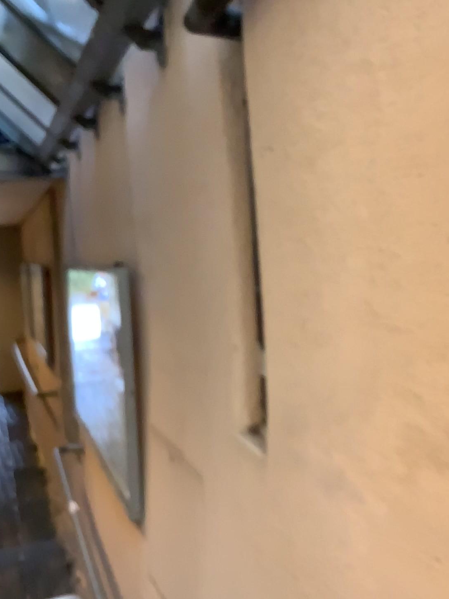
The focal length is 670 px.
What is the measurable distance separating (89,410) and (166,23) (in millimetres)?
2074

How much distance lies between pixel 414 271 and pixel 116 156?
77.8 inches

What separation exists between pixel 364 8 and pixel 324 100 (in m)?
0.15

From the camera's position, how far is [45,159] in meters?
4.19

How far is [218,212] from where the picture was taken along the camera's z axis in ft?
4.90

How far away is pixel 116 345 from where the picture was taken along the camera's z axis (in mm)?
2552

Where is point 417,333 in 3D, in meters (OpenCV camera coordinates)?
(0.23, 0.04, 0.79)

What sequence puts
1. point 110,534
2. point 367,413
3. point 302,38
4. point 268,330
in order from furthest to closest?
point 110,534 > point 268,330 > point 302,38 > point 367,413

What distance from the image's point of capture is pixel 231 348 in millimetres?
1488

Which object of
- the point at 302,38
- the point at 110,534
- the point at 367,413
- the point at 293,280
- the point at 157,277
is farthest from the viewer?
the point at 110,534

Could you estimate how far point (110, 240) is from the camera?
282cm

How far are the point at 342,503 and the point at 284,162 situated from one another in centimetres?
55

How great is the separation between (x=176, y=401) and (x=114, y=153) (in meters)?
1.14

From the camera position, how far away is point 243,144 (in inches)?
55.8

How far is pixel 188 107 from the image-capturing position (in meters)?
1.66

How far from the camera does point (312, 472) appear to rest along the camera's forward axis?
109 cm

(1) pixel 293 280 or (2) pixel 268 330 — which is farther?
(2) pixel 268 330

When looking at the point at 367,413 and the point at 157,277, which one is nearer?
the point at 367,413

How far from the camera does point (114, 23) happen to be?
5.80 ft

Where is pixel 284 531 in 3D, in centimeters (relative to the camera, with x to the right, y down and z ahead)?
(11, 42, 122)

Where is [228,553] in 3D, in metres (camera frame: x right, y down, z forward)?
(0.01, 0.58, 1.55)

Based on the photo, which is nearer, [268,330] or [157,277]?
[268,330]

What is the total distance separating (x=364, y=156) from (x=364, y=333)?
237 millimetres
